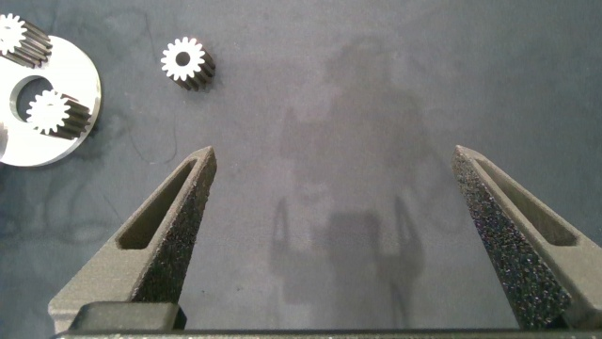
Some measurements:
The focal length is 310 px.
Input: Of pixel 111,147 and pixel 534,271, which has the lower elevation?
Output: pixel 111,147
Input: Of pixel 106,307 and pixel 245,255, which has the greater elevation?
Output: pixel 106,307
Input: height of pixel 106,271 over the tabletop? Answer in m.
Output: 0.209
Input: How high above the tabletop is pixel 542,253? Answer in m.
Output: 0.195
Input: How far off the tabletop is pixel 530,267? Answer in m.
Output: 0.191
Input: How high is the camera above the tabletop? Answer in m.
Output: 0.278
